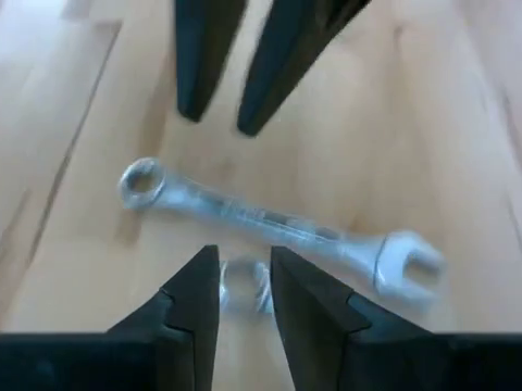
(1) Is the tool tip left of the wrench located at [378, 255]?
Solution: yes
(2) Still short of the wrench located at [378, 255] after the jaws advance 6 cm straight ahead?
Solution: no
